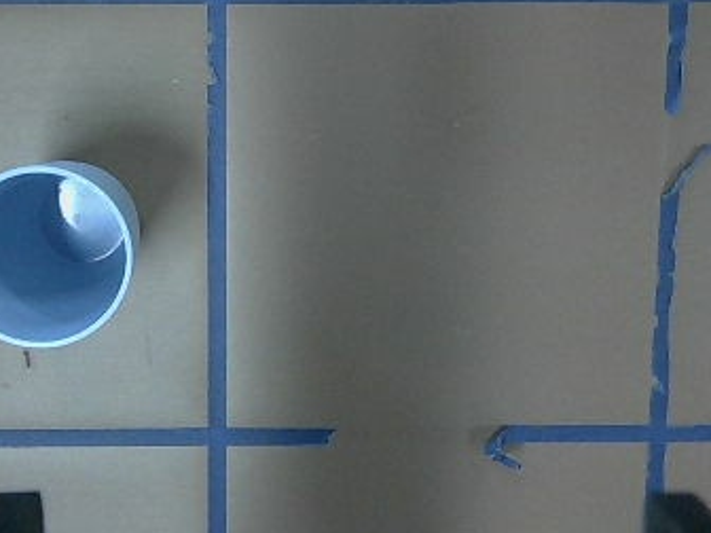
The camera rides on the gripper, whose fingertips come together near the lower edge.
The axial distance from the jaws to the cup seen at 45,240 is 35.8 centimetres.
To center on the cup seen at 45,240, the arm must translate left.
